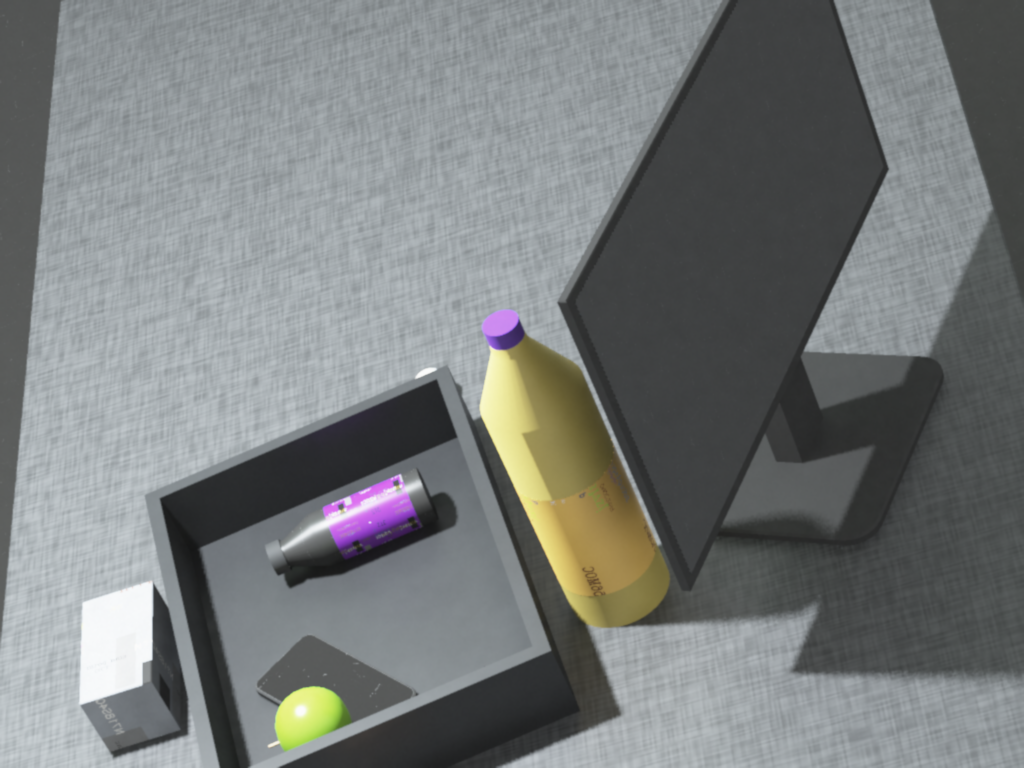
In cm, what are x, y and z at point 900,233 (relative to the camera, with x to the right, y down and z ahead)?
(35.7, -13.8, 281.6)

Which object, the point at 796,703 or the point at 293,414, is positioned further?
the point at 293,414

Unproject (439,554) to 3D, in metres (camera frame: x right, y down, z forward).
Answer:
(-0.064, 0.150, 2.699)

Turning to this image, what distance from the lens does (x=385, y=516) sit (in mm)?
2701

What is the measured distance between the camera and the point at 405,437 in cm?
279.5

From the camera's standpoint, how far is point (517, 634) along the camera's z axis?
8.506 ft

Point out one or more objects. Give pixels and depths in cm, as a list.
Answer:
- bottle (570, 478): 245.4 cm
- monitor (747, 298): 248.9 cm

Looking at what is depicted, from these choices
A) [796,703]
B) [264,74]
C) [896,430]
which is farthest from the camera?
[264,74]

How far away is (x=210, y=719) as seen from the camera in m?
2.543

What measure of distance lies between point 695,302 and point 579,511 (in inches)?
7.95

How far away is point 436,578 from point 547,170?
0.559 meters

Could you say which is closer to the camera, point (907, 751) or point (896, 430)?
point (907, 751)

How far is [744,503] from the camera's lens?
8.553 ft

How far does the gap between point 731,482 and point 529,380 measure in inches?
7.70

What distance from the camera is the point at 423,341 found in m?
2.935

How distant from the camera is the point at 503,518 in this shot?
260.0 centimetres

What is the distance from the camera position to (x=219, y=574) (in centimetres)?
277.9

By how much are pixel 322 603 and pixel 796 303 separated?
501mm
